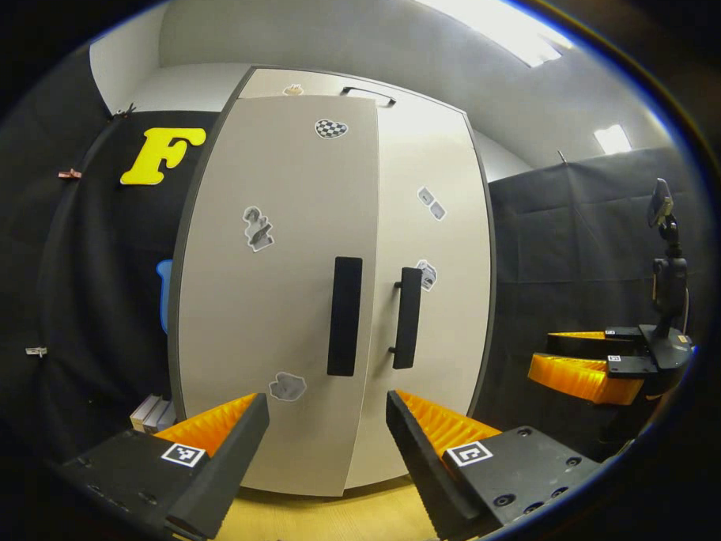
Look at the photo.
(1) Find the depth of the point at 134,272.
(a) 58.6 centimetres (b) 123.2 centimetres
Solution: a
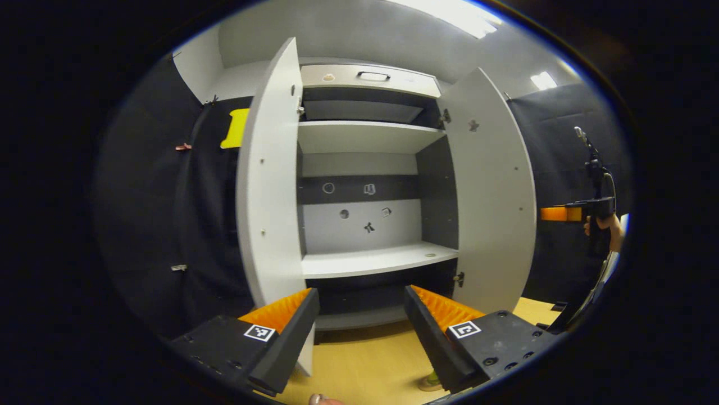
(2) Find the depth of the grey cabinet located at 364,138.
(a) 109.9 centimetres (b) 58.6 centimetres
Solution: b
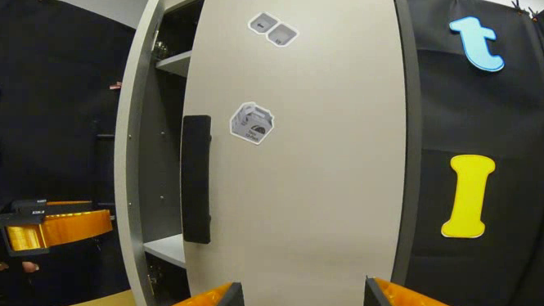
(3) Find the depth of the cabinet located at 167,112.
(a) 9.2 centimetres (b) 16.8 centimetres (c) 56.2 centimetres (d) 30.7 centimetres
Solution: c
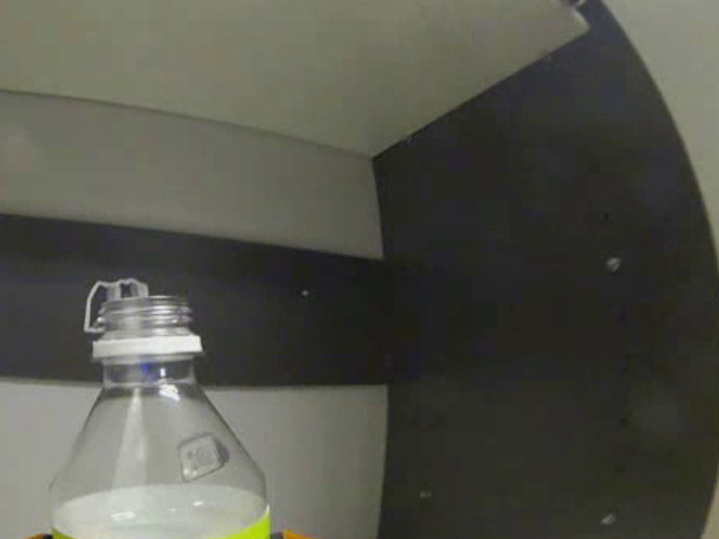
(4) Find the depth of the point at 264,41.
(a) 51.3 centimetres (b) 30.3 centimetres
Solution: b
